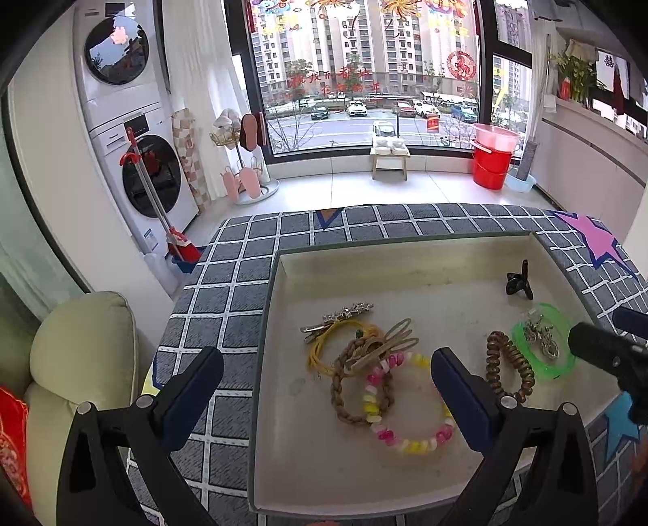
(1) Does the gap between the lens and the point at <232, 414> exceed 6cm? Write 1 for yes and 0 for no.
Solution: 1
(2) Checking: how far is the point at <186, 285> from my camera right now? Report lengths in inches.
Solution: 10.0in
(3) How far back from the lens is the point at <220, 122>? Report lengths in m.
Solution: 1.247m
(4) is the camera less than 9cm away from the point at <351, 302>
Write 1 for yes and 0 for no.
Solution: 0
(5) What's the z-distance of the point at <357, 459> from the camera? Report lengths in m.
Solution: 0.125m
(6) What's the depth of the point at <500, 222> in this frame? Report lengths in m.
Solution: 0.284m
